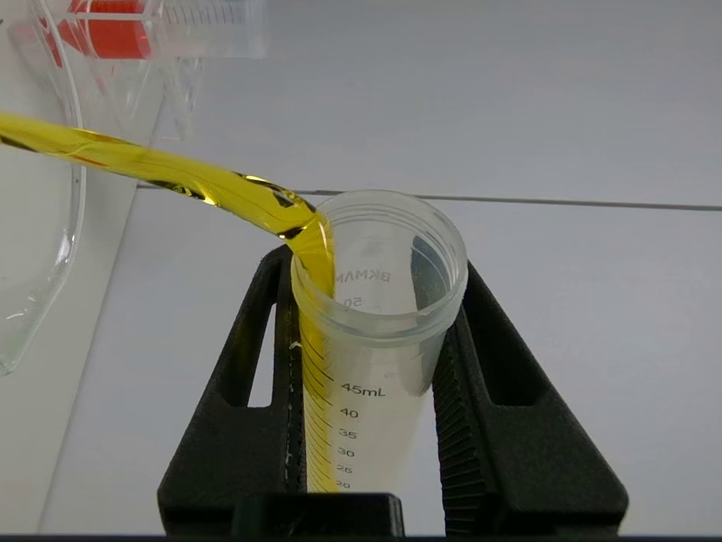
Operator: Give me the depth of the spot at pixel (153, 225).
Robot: The spot at pixel (153, 225) appears at a camera distance of 38.0 centimeters.
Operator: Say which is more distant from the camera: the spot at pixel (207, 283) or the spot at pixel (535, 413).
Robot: For the spot at pixel (207, 283) versus the spot at pixel (535, 413), the deeper object is the spot at pixel (207, 283).
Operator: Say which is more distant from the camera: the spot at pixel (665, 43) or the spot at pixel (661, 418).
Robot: Given the spot at pixel (665, 43) and the spot at pixel (661, 418), the farther one from the lens is the spot at pixel (665, 43).
